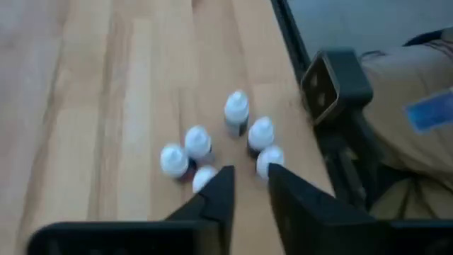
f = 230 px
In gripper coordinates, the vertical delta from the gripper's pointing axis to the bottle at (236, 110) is 0.5 in up.
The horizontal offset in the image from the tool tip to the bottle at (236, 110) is 0.2 in left.
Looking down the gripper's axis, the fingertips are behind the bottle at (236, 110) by 2.3 in.
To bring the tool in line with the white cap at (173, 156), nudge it left.
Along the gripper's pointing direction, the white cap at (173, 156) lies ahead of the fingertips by 1.2 in.
